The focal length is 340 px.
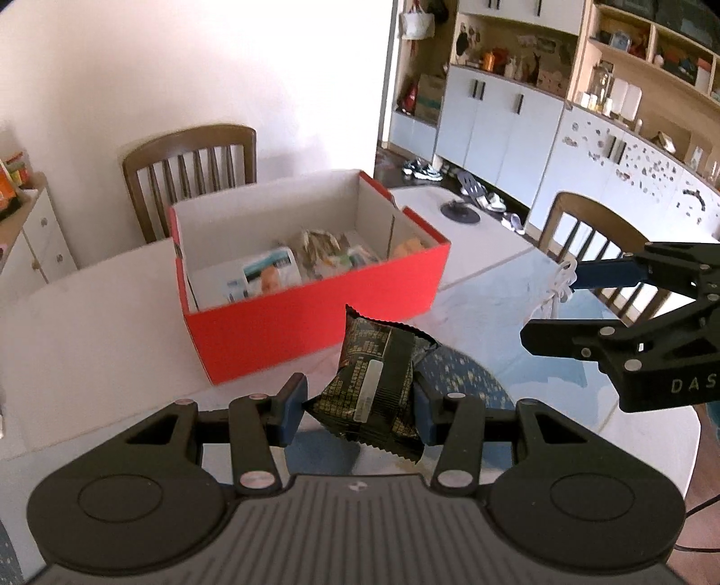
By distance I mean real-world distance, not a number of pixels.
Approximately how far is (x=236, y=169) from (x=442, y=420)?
114.8 cm

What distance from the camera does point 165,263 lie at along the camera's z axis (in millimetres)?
448

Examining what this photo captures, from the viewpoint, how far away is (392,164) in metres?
2.777

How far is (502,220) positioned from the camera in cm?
210.5

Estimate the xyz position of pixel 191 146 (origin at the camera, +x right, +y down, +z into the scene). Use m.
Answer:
(-0.522, -0.495, 0.899)

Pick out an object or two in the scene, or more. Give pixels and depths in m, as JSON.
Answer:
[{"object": "red box", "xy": [315, 324], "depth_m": 0.327}, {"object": "counter", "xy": [90, 342], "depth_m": 0.330}, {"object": "dark snack packet", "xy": [376, 387], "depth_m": 0.134}]

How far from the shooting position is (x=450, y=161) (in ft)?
8.190

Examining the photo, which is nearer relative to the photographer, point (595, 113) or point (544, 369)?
point (544, 369)

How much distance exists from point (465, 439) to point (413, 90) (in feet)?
10.000

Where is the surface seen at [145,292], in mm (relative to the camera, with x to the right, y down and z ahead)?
(-292, -14, 403)

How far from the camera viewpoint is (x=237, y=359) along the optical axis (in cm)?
30.8

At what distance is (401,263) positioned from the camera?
325mm

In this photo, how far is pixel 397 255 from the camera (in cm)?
37.1

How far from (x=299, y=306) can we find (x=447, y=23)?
9.955ft

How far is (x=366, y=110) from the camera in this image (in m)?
1.189

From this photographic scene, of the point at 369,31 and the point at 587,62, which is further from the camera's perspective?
the point at 587,62

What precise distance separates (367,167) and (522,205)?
1.307m

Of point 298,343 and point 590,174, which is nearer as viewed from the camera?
point 298,343
